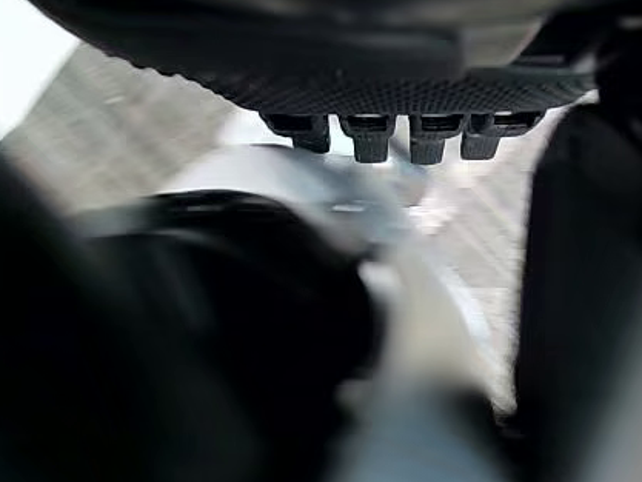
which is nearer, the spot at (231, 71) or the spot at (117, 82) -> The spot at (231, 71)
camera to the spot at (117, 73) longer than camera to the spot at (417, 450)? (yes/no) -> Yes
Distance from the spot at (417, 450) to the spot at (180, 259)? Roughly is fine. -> 5 cm
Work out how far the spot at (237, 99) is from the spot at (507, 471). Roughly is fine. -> 7 cm
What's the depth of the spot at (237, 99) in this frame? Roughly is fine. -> 8 cm
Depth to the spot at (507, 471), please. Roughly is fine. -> 7 cm
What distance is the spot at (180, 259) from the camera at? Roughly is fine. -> 8 cm
